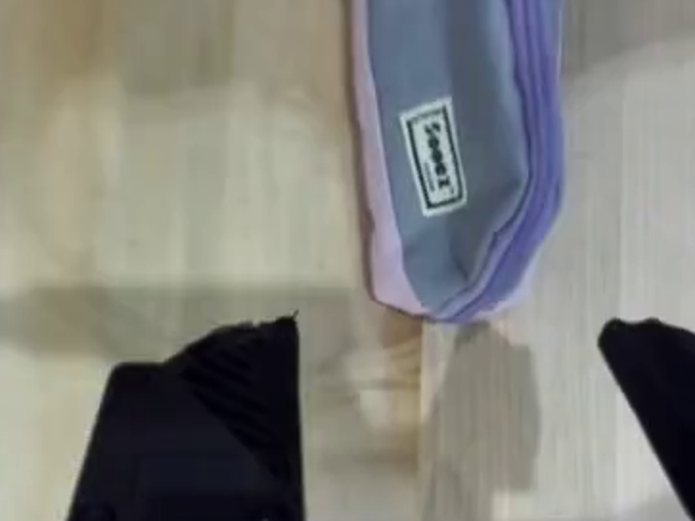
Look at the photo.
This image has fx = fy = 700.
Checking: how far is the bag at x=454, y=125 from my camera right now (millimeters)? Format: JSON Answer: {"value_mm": 254}
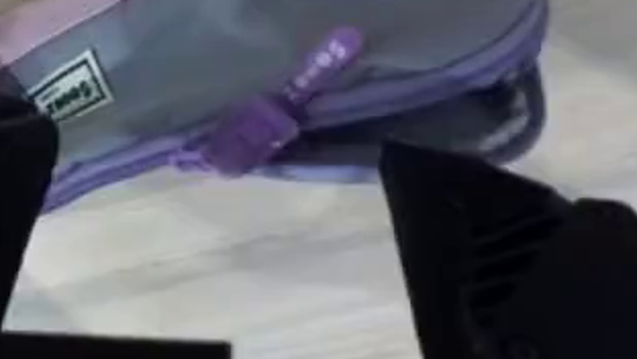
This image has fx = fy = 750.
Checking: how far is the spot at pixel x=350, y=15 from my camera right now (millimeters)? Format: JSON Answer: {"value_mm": 220}
